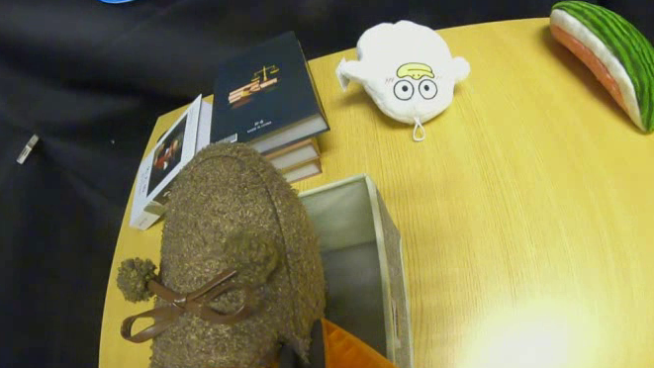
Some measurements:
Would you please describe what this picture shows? A fuzzy brown item with a bow is held in front of an open box on a light wooden table, with books, a white plush toy with a face and a watermelon-like item around it.
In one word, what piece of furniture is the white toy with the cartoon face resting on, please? Table
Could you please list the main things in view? Books, white plush toy, watermelon-like plush, fuzzy brown item, open box, table
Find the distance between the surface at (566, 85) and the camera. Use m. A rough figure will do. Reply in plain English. The camera sees the surface at (566, 85) at a depth of 0.43 m.
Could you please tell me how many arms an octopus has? An octopus has eight arms.
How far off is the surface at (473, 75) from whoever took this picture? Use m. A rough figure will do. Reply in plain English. The z-distance from the camera to the surface at (473, 75) is 0.52 m.
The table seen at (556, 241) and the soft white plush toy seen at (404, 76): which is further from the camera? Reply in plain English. Of the table seen at (556, 241) and the soft white plush toy seen at (404, 76), the more distant from the viewpoint is the soft white plush toy.
